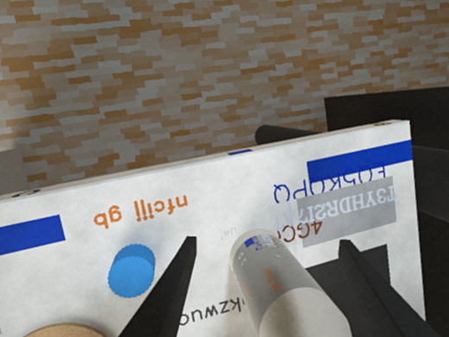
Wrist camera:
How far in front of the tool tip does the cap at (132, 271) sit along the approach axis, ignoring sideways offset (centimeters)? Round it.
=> 9 cm
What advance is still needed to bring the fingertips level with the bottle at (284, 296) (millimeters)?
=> 42 mm
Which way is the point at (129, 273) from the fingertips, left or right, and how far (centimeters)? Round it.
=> left: 11 cm
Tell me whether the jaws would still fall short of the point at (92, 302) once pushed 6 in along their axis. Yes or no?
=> no
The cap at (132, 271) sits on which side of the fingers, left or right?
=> left
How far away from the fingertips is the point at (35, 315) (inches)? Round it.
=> 10 in
